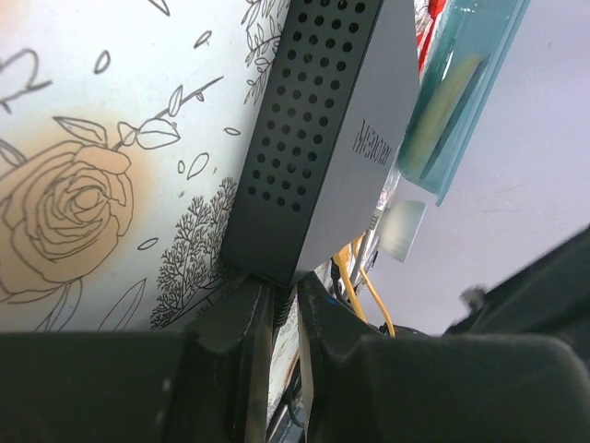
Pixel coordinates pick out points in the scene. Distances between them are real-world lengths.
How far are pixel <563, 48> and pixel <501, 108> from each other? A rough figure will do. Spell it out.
twelve centimetres
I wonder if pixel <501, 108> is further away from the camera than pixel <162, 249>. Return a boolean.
true
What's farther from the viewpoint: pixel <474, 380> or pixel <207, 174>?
pixel <207, 174>
